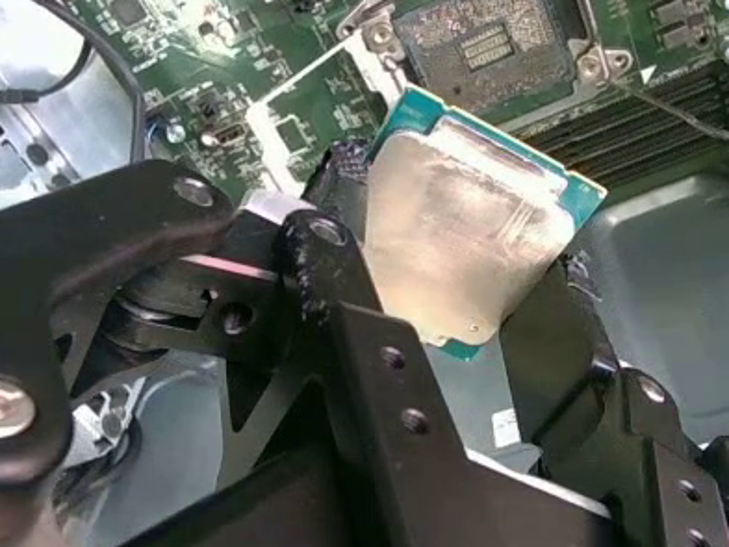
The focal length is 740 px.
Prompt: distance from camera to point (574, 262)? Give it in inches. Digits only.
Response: 5.9

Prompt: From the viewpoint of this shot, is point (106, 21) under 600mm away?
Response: yes

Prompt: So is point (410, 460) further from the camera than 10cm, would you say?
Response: no

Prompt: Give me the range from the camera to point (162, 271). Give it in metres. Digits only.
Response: 0.101

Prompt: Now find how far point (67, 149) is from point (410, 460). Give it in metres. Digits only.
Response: 0.314

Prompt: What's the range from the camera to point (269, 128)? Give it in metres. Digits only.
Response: 0.269

